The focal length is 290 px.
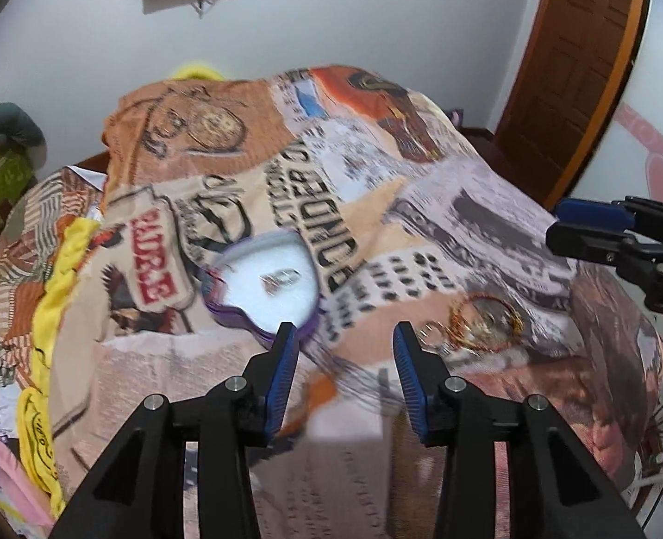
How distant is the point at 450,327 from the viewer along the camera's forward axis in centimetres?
19.2

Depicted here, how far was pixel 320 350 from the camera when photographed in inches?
8.25

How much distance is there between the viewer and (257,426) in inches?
2.65

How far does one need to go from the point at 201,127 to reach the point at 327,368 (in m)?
0.499

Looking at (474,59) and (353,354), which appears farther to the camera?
(474,59)

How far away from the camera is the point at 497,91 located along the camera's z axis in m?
1.579

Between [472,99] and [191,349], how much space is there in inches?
86.70

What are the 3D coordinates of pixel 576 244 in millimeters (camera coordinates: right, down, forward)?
(123, -11, 103)

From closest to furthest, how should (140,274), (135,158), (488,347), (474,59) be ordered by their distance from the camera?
(488,347) < (140,274) < (135,158) < (474,59)

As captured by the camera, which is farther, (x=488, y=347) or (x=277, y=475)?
(x=488, y=347)

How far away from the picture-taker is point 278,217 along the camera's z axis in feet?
0.989

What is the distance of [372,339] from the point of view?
0.188m

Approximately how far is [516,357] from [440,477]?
10.5 centimetres

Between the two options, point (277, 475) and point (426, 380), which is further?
point (277, 475)

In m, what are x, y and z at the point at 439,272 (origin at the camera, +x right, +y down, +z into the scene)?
(0.091, 0.003, 0.228)

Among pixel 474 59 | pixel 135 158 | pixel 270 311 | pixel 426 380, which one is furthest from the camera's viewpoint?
pixel 474 59

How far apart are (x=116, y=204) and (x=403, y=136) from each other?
0.556 m

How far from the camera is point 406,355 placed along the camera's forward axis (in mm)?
95

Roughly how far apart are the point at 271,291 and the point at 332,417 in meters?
0.111

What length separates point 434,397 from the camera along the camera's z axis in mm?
73

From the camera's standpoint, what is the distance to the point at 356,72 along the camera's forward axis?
645 millimetres

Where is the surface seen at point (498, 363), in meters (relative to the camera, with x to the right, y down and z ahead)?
(0.116, 0.068, 0.167)

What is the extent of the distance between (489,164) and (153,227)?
199.6 cm
